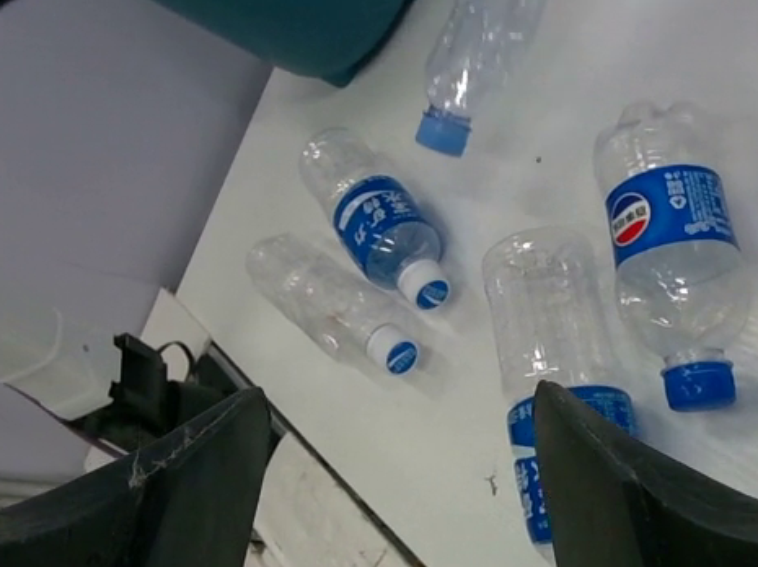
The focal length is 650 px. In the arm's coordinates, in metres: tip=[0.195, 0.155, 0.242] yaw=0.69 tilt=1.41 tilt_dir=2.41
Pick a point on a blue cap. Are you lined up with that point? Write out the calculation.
Blue cap: at (698, 386)
Where the gripper would land if it went straight down: (749, 512)
Offset right in the image ≈ 0.003 m
Offset up in the image ≈ 0.049 m
Image right, in the arm's axes = (cos(yaw), sin(yaw)) = (cos(0.69), sin(0.69)) = (0.771, 0.637)
Image up, in the arm's axes = (-sin(yaw), cos(yaw)) = (-0.637, 0.771)
Move = offset right × image right + offset up × image up = 0.003 × (0.771, 0.637) + 0.049 × (-0.637, 0.771) = (-0.029, 0.040) m
Target = tip + move = (0.195, 0.155) + (-0.029, 0.040) = (0.166, 0.195) m
Length of the move = √((-0.029)² + 0.040²) = 0.049 m
Lined up (within 0.02 m)? 0.049 ≥ 0.02, so no
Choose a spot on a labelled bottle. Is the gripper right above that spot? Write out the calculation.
Labelled bottle: at (349, 318)
Where the gripper would land if it went straight down: (749, 512)
Offset right in the image ≈ -0.231 m
Offset up in the image ≈ 0.163 m
Image right, in the arm's axes = (cos(yaw), sin(yaw)) = (cos(0.69), sin(0.69)) = (0.771, 0.637)
Image up, in the arm's axes = (-sin(yaw), cos(yaw)) = (-0.637, 0.771)
Move = offset right × image right + offset up × image up = -0.231 × (0.771, 0.637) + 0.163 × (-0.637, 0.771) = (-0.282, -0.021) m
Target = tip + move = (0.195, 0.155) + (-0.282, -0.021) = (-0.087, 0.134) m
Length of the move = √((-0.282)² + (-0.021)²) = 0.283 m
Lined up (within 0.02 m)? 0.283 ≥ 0.02, so no
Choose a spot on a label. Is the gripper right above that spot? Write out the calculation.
Label: at (672, 204)
Where the gripper would land if it went straight down: (749, 512)
Offset right in the image ≈ 0.017 m, ignoring height (the point only appears left of the landing spot because of the viewpoint)
Offset up in the image ≈ 0.130 m
Image right, in the arm's axes = (cos(yaw), sin(yaw)) = (cos(0.69), sin(0.69)) = (0.771, 0.637)
Image up, in the arm's axes = (-sin(yaw), cos(yaw)) = (-0.637, 0.771)
Move = offset right × image right + offset up × image up = 0.017 × (0.771, 0.637) + 0.130 × (-0.637, 0.771) = (-0.070, 0.111) m
Target = tip + move = (0.195, 0.155) + (-0.070, 0.111) = (0.125, 0.266) m
Length of the move = √((-0.070)² + 0.111²) = 0.131 m
Lined up (within 0.02 m)? 0.131 ≥ 0.02, so no
